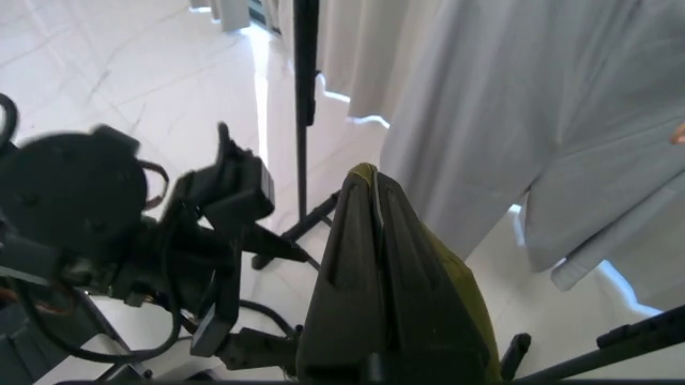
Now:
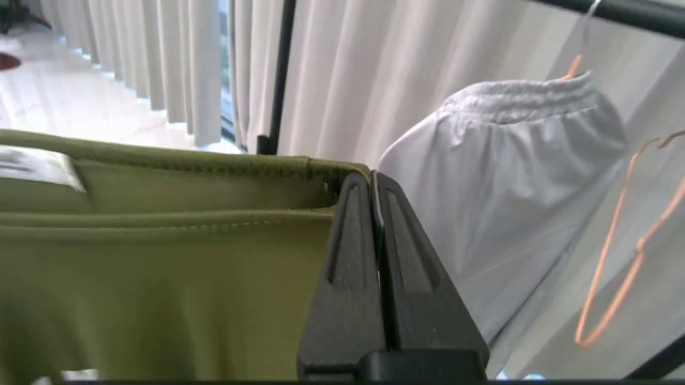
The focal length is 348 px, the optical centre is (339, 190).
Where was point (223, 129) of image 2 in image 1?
[251, 11]
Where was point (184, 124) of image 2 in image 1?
[208, 8]
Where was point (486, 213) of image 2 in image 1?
[620, 62]
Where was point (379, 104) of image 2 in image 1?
out of view
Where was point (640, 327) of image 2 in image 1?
out of view
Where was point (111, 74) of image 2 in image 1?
out of view
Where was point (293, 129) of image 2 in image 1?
out of view
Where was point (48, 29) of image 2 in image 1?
out of view
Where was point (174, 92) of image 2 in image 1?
out of view
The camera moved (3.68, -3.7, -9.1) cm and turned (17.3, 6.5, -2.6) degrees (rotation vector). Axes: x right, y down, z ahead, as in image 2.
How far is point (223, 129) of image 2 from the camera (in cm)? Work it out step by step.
Match in image 1: (251, 11)
Lens distortion: small
Without the rotation = (251, 11) rotated by (-17.3, -6.5, 2.6) degrees = (224, 121)
Disparity in y = 121 - 129 = -8 px, too small to triangulate
Depth ≈ 210.6 cm
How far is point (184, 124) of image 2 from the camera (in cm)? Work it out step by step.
Match in image 1: (208, 8)
Lens distortion: small
Without the rotation = (208, 8) rotated by (-17.3, -6.5, 2.6) degrees = (183, 116)
Disparity in y = 116 - 124 = -8 px, too small to triangulate
Depth ≈ 214.4 cm
